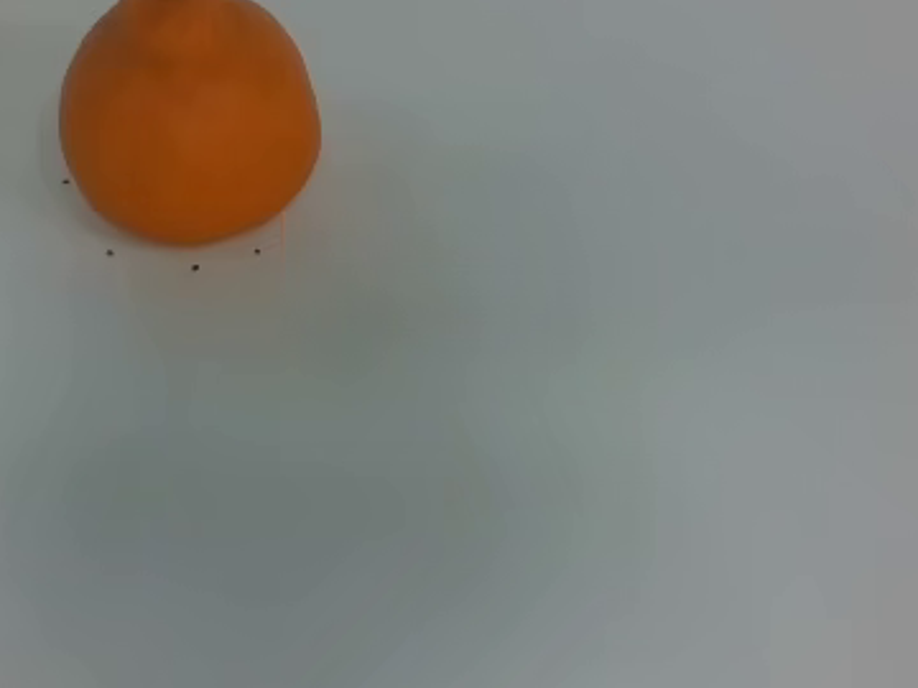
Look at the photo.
(1) To grasp the orange, what opening width is needed, in cm?
Solution: The orange has a width of 8.0 centimetres.
(2) Let me know the depth of the orange. Give it in cm.
Solution: Along the camera's viewing axis, the orange is 44.8 centimetres out.
